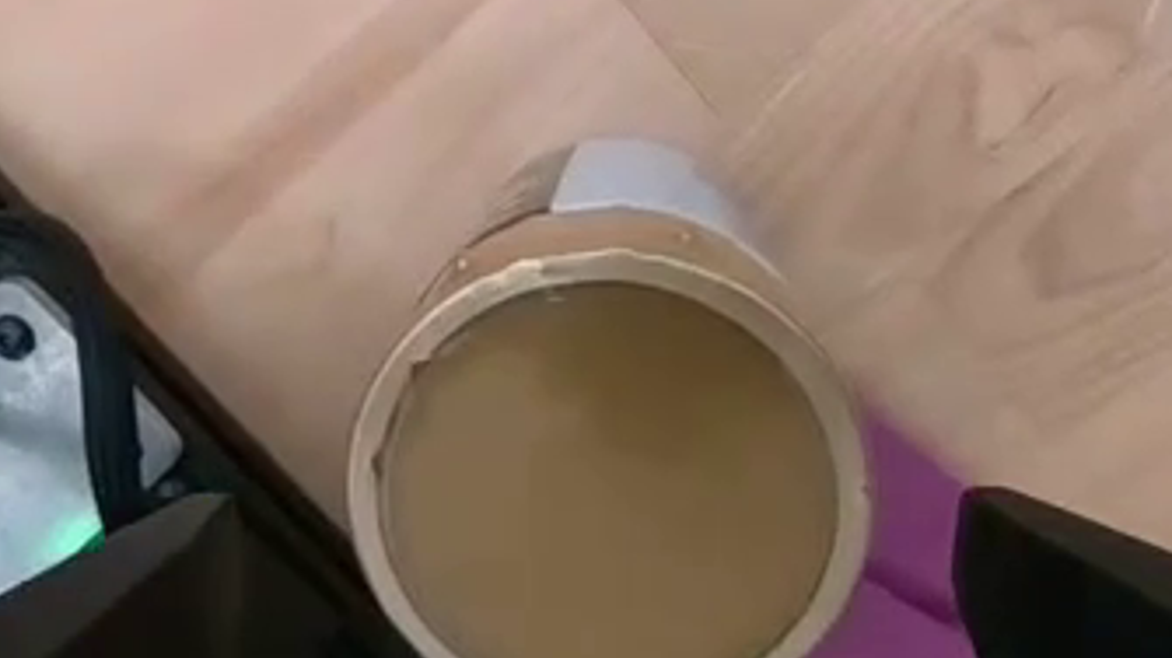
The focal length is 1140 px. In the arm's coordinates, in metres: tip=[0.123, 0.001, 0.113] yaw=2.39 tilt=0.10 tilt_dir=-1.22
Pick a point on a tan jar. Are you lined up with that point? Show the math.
Tan jar: at (613, 491)
Spot straight below the gripper: (582, 467)
Offset right in the picture ≈ 0.003 m
Offset up in the picture ≈ -0.004 m
Picture right, in the arm's axes = (cos(yaw), sin(yaw)) = (cos(2.39), sin(2.39)) = (-0.731, 0.683)
Picture up, in the arm's axes = (-sin(yaw), cos(yaw)) = (-0.683, -0.731)
Move = offset right × picture right + offset up × picture up = 0.003 × (-0.731, 0.683) + (-0.004) × (-0.683, -0.731) = (0.001, 0.005) m
Goal = tip + move = (0.123, 0.001) + (0.001, 0.005) = (0.124, 0.006) m
Length of the move = √(0.001² + 0.005²) = 0.005 m
Lined up (within 0.02 m)? 0.005 < 0.02, so yes
